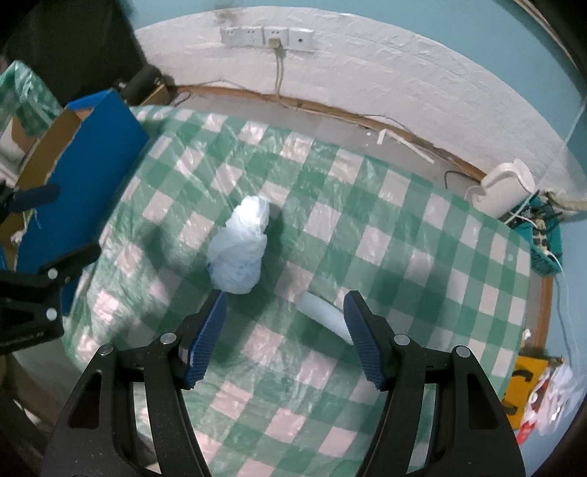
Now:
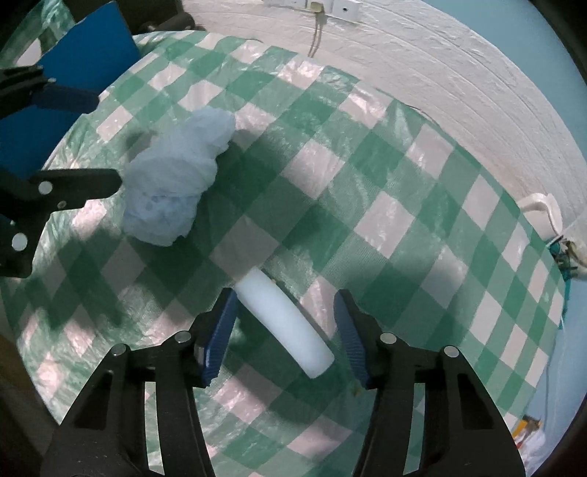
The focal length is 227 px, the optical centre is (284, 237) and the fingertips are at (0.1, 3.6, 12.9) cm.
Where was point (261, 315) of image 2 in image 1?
[316, 317]
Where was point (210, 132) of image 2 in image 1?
[258, 217]
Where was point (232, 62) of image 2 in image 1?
[242, 144]
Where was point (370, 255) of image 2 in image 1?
[368, 267]
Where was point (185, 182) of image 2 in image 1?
[255, 253]
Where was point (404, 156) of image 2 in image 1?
[377, 197]
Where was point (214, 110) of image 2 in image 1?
[253, 199]
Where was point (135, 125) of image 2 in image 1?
[180, 208]
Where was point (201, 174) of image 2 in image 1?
[262, 245]
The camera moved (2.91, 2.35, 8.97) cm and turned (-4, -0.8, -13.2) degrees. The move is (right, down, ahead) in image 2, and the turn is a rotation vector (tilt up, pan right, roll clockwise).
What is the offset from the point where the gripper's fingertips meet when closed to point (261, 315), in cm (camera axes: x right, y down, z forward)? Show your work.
Same point in image 1: (316, 317)
Lens distortion: small
With the camera's turn undone = (316, 317) rotated by (4, 0.8, 13.2) degrees = (302, 305)
Parallax in x = 302 − 261 = 41 px
Pixels from centre = 302 − 284 = 18 px
Depth = (focal length × move right − pixels from centre × move ahead) / parallax = (227 × 2.91 − 18 × 8.97) / 41 = (660.57 − 161.46) / 41 = 499.11 / 41 = 12.2 cm
Right of the camera ≈ -1.3 cm
Down from the camera ≈ 4.4 cm
From the fingertips = (right, down, depth) − fingertips = (-1.3, 4.4, 12.2) − (0.1, 3.6, 12.9) = (-1.4, 0.8, -0.7) cm
Between the fingers? yes
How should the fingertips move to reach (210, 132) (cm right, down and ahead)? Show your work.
Same point in image 1: (258, 217)
Lens distortion: too large to triangulate
Estimated depth ≈ 11.8 cm
Right of the camera ≈ -4.3 cm
Down from the camera ≈ -6.2 cm
From the fingertips = (right, down, depth) − fingertips = (-4.3, -6.2, 11.8) − (0.1, 3.6, 12.9) = (-4.4, -9.8, -1.1) cm
Between the fingers? no
